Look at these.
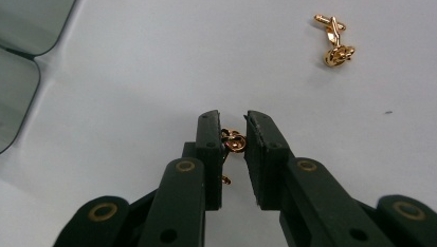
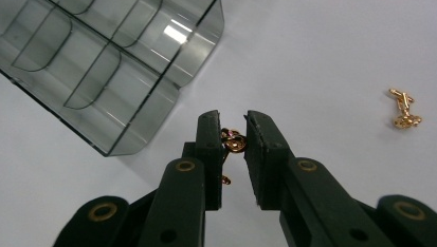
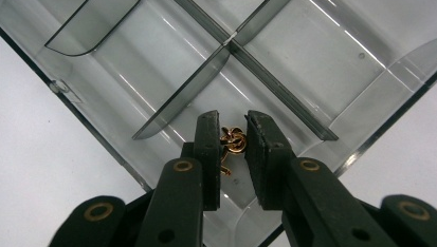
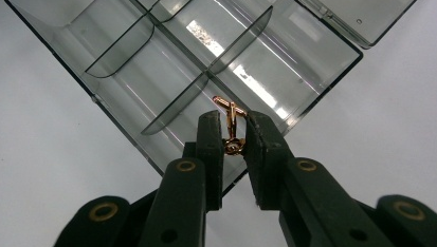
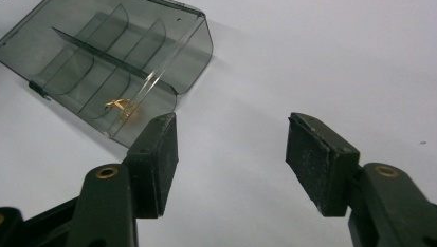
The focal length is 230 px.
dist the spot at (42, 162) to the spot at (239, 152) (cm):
18.6
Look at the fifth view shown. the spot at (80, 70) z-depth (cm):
24.9
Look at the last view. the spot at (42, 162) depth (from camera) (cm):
21.6
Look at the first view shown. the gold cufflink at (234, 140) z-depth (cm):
9.7
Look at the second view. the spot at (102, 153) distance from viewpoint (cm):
13.6
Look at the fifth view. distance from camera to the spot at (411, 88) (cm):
17.6
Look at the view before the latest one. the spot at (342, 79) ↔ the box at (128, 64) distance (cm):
15.6
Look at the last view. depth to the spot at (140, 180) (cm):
7.3
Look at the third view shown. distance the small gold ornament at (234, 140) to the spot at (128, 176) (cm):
6.6
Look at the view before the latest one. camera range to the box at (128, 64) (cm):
17.3
